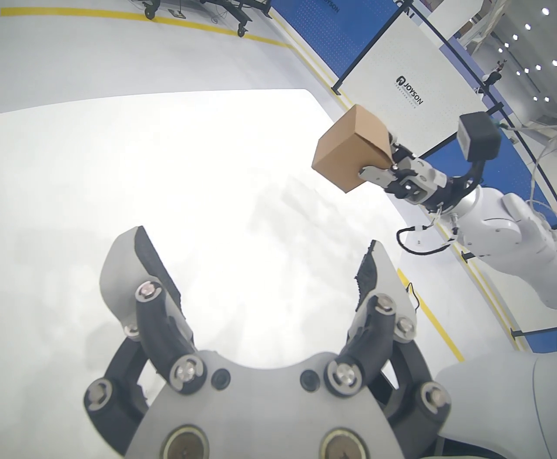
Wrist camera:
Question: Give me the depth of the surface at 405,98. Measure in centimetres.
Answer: Somewhere near 238.4 centimetres.

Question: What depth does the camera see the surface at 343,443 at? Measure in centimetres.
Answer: The depth is 4.5 centimetres.

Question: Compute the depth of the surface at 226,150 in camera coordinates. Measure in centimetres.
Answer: Maybe 37.2 centimetres.

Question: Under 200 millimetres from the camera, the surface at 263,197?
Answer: No.

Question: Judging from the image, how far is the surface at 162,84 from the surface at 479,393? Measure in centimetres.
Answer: Approximately 177.6 centimetres.

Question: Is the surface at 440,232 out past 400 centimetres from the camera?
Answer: No.

